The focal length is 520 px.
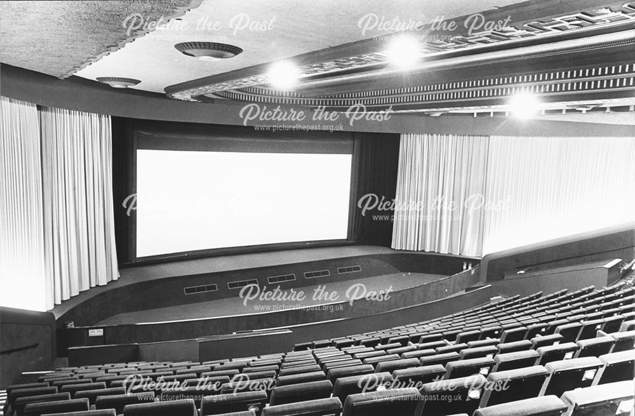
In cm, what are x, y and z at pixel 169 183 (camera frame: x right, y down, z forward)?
(-375, -61, 1311)

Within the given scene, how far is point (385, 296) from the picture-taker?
40.5 feet

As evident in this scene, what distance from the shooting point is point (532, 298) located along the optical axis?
1023 cm

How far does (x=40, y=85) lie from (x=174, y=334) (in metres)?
4.96

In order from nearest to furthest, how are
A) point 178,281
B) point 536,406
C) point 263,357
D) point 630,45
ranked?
point 536,406, point 630,45, point 263,357, point 178,281

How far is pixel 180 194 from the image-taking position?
13.4 metres

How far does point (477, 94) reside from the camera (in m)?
9.14

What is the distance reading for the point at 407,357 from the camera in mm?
5211

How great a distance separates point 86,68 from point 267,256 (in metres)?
7.86

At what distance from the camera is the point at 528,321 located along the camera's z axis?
22.3 feet

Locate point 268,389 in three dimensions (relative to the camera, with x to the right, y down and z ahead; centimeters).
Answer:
(-40, 150, 429)

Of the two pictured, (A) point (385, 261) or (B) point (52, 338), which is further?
(A) point (385, 261)

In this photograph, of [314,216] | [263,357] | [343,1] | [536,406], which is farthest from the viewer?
[314,216]

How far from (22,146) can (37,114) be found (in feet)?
2.87

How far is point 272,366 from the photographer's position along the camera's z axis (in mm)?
5844

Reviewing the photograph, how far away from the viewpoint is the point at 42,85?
28.1ft

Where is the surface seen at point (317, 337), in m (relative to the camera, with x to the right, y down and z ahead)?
(-0.01, 2.45, 9.79)

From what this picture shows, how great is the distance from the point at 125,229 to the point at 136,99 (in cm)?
323

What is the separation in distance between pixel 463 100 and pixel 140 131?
7.49m

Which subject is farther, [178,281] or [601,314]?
[178,281]

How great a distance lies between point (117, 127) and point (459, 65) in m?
8.42

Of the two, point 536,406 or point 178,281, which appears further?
point 178,281

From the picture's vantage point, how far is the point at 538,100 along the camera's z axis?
8.86 meters
